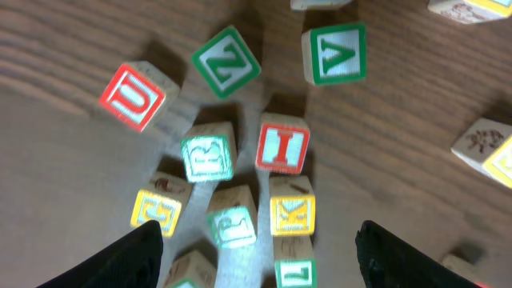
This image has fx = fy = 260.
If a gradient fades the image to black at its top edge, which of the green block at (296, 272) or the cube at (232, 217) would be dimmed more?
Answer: the cube
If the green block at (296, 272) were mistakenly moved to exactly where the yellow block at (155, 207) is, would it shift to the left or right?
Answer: left
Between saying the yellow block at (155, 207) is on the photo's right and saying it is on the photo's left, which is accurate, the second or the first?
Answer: the second
